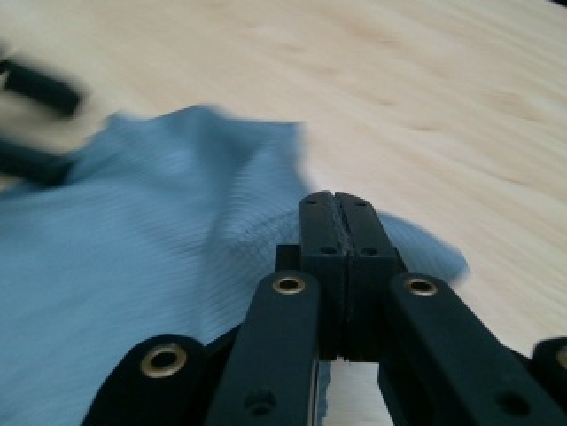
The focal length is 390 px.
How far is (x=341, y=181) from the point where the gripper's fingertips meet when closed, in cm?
11.2

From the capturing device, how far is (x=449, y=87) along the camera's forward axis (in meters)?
0.271

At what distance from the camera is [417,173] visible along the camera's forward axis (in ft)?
0.737

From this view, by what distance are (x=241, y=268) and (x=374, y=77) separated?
0.609 feet

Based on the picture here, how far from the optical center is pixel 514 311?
17.6cm

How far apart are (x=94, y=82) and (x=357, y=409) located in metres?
0.257

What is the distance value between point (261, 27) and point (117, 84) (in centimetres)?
12.1

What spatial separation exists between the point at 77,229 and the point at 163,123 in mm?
81

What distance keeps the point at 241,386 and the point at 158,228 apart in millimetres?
162

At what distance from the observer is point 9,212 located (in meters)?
0.205

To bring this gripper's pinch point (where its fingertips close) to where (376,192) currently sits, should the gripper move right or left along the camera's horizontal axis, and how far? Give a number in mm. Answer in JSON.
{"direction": "right", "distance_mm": 39}

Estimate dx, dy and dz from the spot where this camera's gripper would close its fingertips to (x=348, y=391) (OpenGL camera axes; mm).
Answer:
(13, -67, -45)

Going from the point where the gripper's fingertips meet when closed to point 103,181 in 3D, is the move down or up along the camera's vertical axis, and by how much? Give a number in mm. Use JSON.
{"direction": "up", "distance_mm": 23}

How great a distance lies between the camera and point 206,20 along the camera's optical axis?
0.314m

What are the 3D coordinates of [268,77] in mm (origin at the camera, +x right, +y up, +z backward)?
(-10, 96, -274)

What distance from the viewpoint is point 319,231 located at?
8.6 cm

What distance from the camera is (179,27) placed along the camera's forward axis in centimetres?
30.7

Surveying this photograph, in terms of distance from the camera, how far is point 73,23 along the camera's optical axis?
30.7 cm

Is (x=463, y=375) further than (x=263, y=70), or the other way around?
(x=263, y=70)

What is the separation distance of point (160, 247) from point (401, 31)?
260 millimetres

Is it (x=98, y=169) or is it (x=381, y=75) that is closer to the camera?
(x=98, y=169)

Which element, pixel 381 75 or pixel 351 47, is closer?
pixel 381 75

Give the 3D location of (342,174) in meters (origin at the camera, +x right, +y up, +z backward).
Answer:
(0.035, 0.022, -0.223)

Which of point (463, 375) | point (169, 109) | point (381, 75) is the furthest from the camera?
point (381, 75)

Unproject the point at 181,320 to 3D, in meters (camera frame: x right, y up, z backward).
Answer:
(-0.045, -0.048, -0.173)

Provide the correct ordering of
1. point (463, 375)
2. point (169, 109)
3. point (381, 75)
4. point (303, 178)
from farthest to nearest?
1. point (381, 75)
2. point (169, 109)
3. point (303, 178)
4. point (463, 375)

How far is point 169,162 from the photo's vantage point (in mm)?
220
